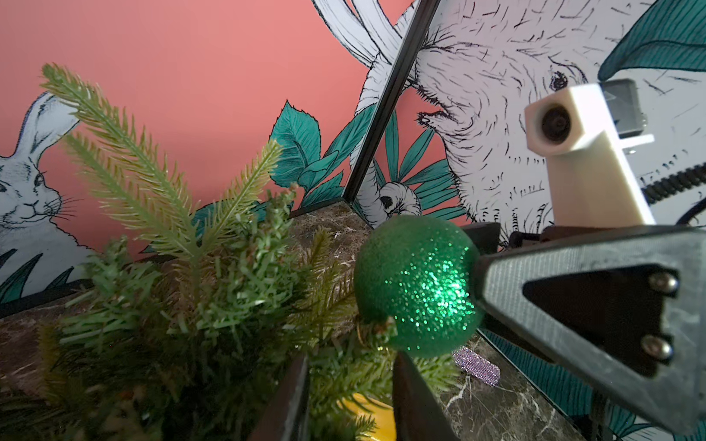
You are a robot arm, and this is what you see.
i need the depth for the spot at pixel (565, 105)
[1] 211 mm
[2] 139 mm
[2]
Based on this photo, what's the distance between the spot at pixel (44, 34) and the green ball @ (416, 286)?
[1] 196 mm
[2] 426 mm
[2]
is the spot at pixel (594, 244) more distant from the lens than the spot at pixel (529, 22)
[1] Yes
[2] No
[2]
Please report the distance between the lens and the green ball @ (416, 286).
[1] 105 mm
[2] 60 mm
[1]
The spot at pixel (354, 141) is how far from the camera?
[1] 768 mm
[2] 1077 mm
[1]
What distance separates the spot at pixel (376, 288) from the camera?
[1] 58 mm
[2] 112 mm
[2]
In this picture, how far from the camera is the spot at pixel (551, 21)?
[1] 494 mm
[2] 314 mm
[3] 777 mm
[1]
